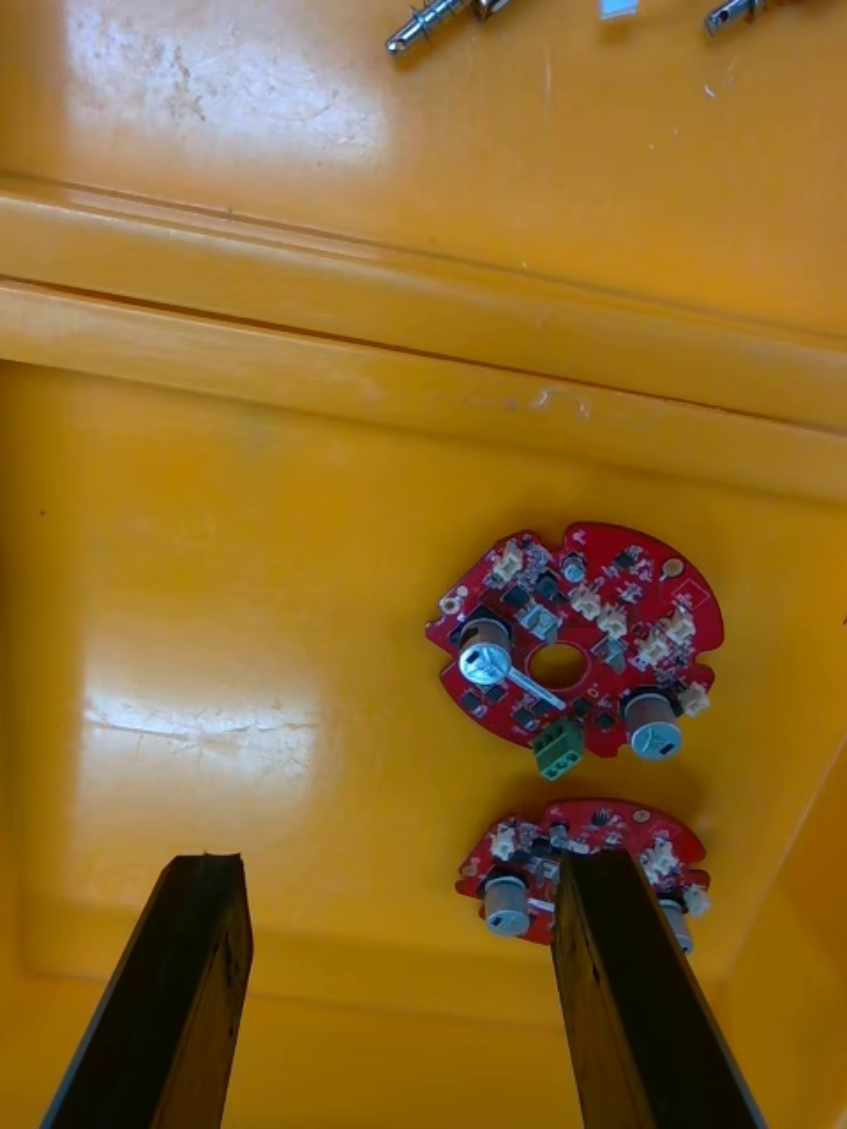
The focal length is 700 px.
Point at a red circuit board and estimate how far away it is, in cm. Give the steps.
Position in the image: (530, 590)
Edges: (438, 619), (700, 652)
Span in pixels = sqrt((700 - 438)^2 + (652 - 619)^2) = 264 px
Real span: about 8.5 cm
Distance from the camera = focal length * real span / span in pixels = 700 * 8.5 / 264 = 22.5 cm
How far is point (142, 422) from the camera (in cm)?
20.9
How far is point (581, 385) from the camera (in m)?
0.142
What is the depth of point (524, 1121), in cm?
28.4
